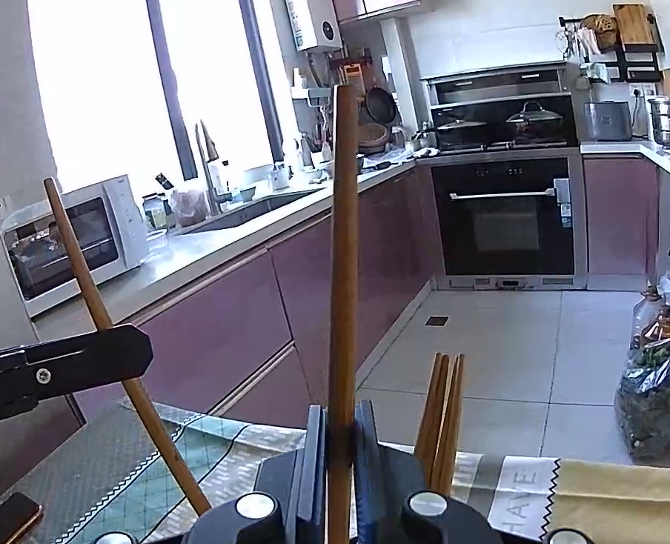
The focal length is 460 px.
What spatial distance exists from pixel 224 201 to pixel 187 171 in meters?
0.27

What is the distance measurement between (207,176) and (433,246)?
135.6 centimetres

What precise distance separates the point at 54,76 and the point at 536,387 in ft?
7.07

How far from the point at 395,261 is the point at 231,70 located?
135.0cm

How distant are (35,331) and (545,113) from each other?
96.70 inches

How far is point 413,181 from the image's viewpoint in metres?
2.46

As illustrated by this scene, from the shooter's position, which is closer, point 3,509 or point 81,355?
point 81,355

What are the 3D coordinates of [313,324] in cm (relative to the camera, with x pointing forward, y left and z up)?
(153.7, 7.4, -17.9)

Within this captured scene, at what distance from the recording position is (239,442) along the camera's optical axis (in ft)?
1.59

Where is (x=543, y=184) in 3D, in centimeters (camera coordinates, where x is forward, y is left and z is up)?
(214.6, -107.0, 46.7)

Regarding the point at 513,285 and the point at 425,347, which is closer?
the point at 425,347

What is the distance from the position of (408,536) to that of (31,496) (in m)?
0.58

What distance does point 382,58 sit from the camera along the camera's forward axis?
2.81m

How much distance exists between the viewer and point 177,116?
187.9 cm

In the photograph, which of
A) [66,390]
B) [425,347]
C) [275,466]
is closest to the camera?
[275,466]

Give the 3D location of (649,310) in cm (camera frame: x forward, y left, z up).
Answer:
(139.6, -116.9, -12.2)

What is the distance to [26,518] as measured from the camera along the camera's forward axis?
1.253 feet

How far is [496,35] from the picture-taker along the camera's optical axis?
7.984 ft

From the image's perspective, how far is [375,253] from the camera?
2.02m

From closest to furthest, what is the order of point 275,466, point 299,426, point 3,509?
point 275,466, point 3,509, point 299,426

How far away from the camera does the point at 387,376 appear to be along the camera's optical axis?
1.91 metres

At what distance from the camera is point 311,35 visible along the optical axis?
239.7cm

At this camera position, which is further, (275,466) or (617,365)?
(617,365)
